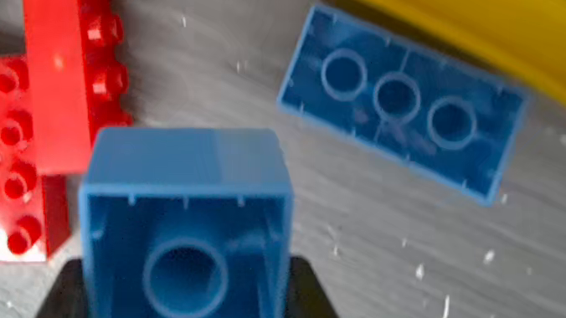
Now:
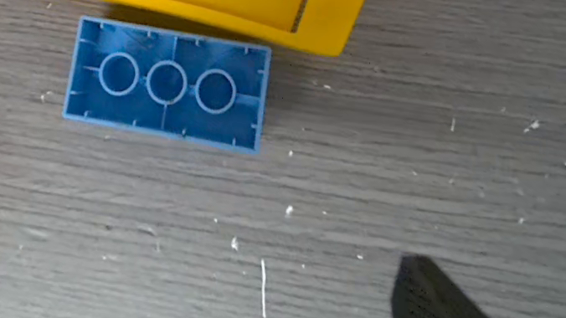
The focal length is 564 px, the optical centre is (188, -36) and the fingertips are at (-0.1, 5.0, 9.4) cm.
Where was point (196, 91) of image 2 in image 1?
[429, 116]
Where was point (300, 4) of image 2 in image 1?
out of view
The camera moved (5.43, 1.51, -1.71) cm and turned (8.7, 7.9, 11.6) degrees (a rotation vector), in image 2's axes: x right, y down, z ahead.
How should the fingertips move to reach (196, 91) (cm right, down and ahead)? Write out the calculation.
Same point in image 1: (429, 116)
Lens distortion: small
Without the rotation = (429, 116) rotated by (-8.7, -7.9, -11.6) degrees = (384, 156)
Parallax in x = 384 - 196 = 188 px
Pixels from centre = 384 - 188 = 196 px
Depth = (focal length * move right - pixels from centre * move ahead) / parallax = (564 * 5.43 - 196 * (-1.71)) / 188 = (3062.52 - (-335.16)) / 188 = 3397.68 / 188 = 18.1 cm
Right of the camera: about 0.3 cm
Down from the camera: about 3.8 cm
Offset = (right, down, depth) - fingertips = (0.3, 3.8, 18.1) - (-0.1, 5.0, 9.4) = (0.4, -1.2, 8.7) cm
Between the fingers? no
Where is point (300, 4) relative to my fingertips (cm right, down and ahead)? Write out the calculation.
Same point in image 1: out of view, so can't triangulate
Depth by eye: about 16.9 cm
Right of the camera = (x - centre x) * depth / focal length = (300 - 188) * 16.9 / 564 = 3.4 cm
Down from the camera = (y - centre y) * depth / focal length = (4 - (-36)) * 16.9 / 564 = 1.2 cm
Offset = (right, down, depth) - fingertips = (3.4, 1.2, 16.9) - (-0.1, 5.0, 9.4) = (3.5, -3.8, 7.5) cm
Between the fingers? no
